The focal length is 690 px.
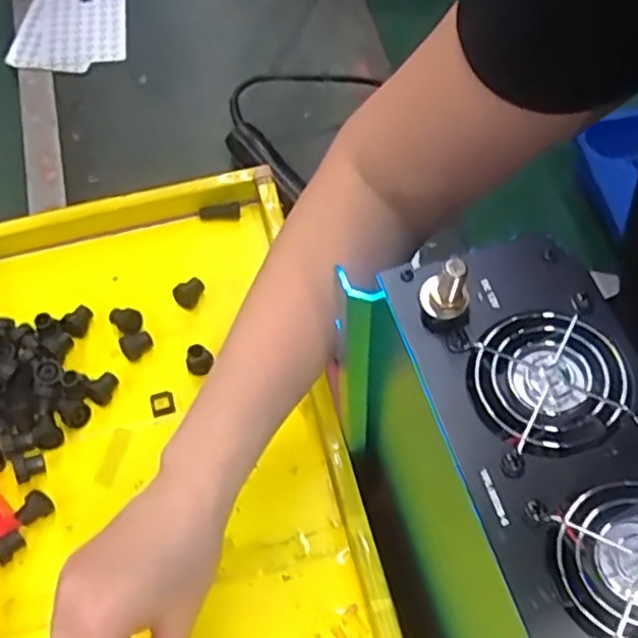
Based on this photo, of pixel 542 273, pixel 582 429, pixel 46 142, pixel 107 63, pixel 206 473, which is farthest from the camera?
pixel 107 63

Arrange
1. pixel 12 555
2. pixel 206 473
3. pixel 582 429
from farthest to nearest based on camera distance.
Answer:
pixel 12 555, pixel 206 473, pixel 582 429

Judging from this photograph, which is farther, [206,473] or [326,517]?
[326,517]

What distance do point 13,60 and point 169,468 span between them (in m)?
0.644

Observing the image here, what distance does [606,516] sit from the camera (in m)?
0.226

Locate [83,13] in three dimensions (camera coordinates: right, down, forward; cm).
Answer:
(-28.8, -36.9, 87.6)

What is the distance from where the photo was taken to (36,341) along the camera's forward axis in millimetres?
510

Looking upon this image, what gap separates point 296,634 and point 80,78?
2.202 ft

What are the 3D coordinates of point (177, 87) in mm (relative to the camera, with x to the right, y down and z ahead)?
(-167, -269, 836)

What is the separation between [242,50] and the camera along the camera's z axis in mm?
877

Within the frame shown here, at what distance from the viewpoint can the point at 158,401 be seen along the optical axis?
1.612ft

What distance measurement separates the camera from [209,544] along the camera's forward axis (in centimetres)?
35.1

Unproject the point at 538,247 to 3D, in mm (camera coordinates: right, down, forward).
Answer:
(87, -27, 281)

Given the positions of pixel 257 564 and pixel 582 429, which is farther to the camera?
pixel 257 564

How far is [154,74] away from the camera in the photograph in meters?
0.837

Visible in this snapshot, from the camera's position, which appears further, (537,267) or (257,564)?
(257,564)

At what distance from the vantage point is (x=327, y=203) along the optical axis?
387 mm

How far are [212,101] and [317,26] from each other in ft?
0.584

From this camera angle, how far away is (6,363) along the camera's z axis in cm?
47.7

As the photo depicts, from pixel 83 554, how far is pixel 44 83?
630 mm

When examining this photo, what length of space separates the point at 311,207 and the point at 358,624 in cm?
25.8

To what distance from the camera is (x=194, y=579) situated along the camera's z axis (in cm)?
34.0
